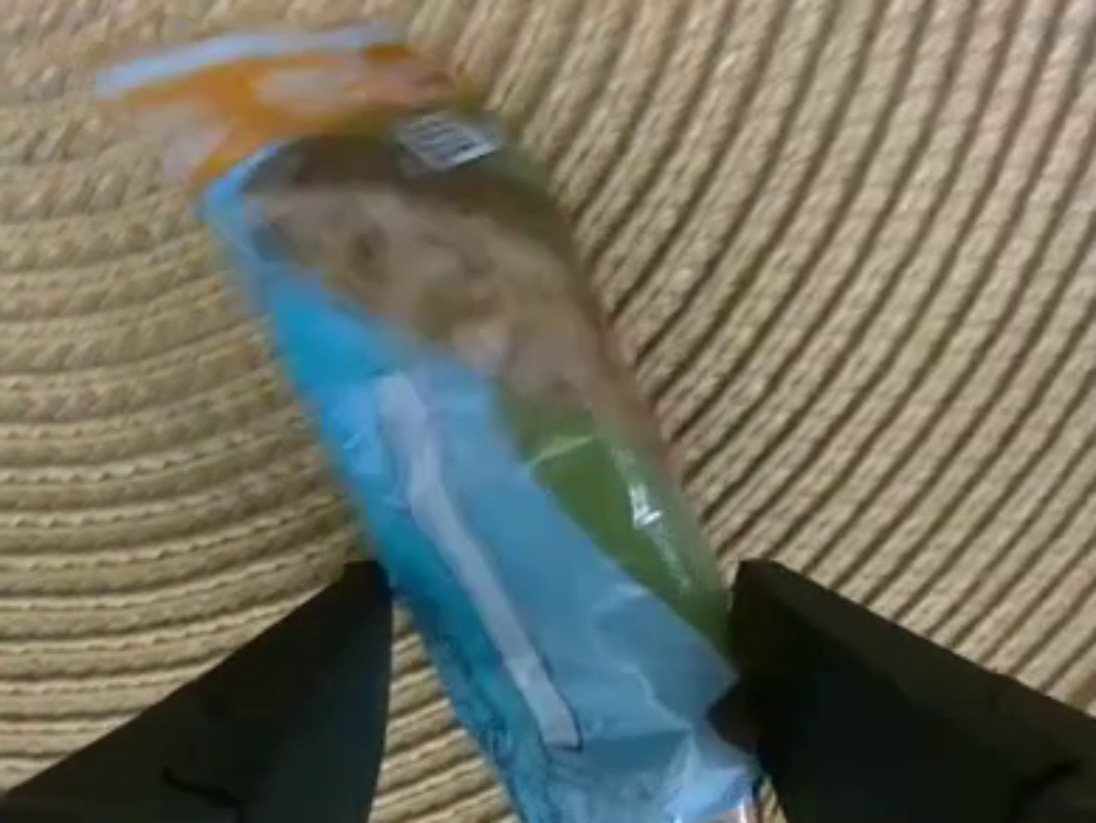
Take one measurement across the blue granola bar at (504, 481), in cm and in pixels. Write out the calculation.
Physical span ≈ 3.2 cm
Endpoints: (374, 554), (644, 403)
Apparent span = sqrt((644 - 374)^2 + (554 - 403)^2) = 309 px
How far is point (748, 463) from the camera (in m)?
0.113
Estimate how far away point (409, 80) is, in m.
0.092
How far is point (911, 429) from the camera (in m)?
0.115
